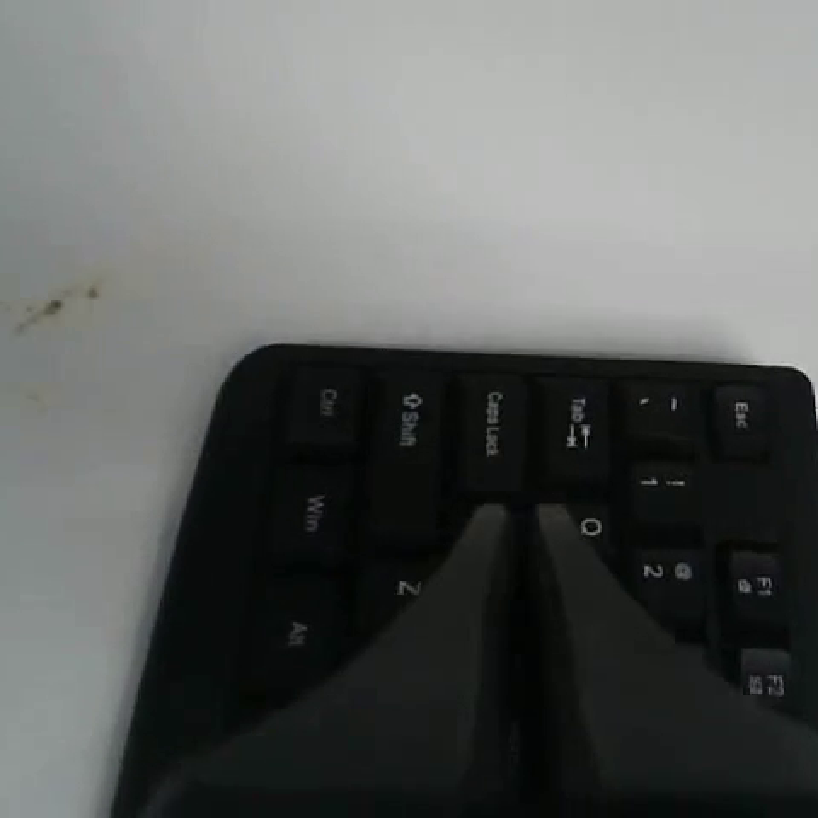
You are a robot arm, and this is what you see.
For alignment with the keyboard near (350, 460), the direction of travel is left.
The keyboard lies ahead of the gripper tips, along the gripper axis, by 6.6 centimetres.
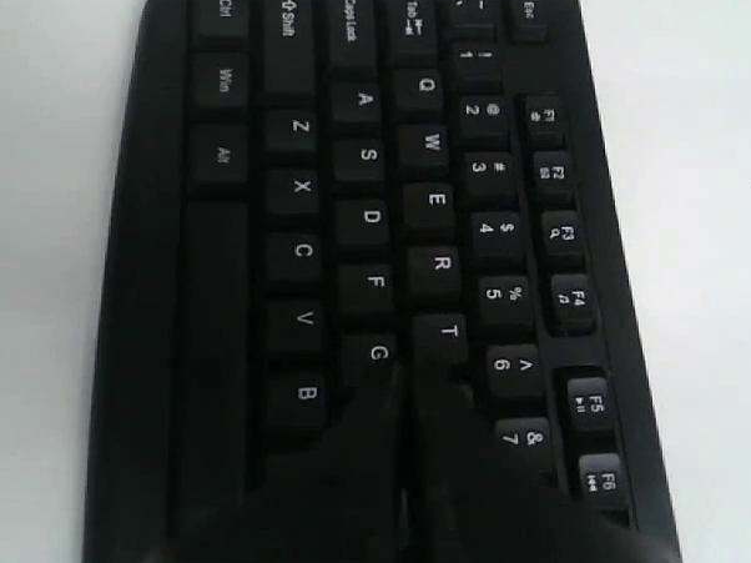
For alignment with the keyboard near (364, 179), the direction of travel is left.
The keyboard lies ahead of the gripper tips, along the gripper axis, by 7.0 centimetres.
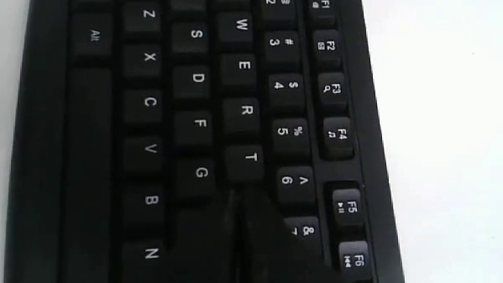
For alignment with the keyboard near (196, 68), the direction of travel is left.
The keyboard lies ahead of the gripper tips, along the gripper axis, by 6.2 centimetres.
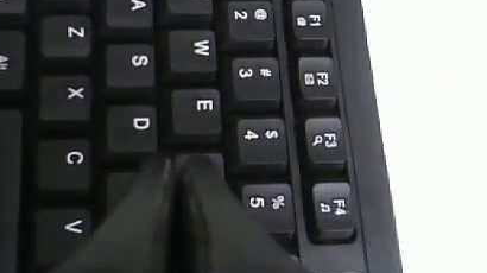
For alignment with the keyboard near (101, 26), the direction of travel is left.
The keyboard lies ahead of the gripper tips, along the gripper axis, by 7.0 centimetres.
